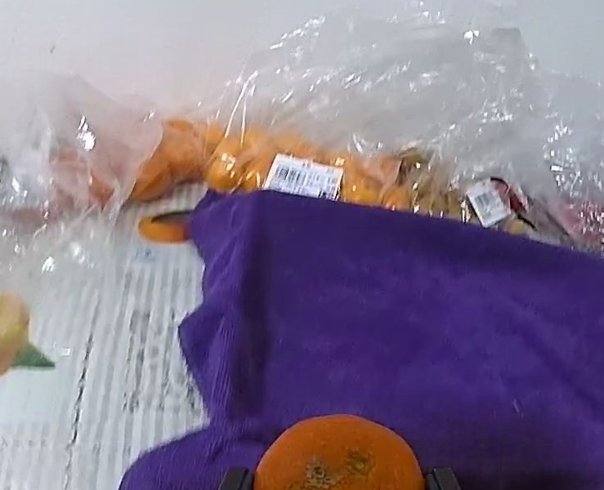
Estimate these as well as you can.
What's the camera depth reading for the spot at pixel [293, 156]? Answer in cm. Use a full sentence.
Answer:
From the viewpoint of this photo, the spot at pixel [293, 156] is 41.3cm away.
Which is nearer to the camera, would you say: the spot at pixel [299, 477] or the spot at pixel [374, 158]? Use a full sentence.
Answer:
Between the spot at pixel [299, 477] and the spot at pixel [374, 158], the one that comes first in depth is the spot at pixel [299, 477].
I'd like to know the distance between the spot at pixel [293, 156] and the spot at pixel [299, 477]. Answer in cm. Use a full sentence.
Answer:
The distance of the spot at pixel [293, 156] from the spot at pixel [299, 477] is about 34.0cm.
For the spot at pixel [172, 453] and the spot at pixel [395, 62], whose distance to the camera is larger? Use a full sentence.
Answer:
As for the spot at pixel [172, 453] and the spot at pixel [395, 62], the farther away is the spot at pixel [395, 62].
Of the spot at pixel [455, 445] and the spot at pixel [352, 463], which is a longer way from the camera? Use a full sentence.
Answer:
For the spot at pixel [455, 445] versus the spot at pixel [352, 463], the deeper object is the spot at pixel [455, 445].
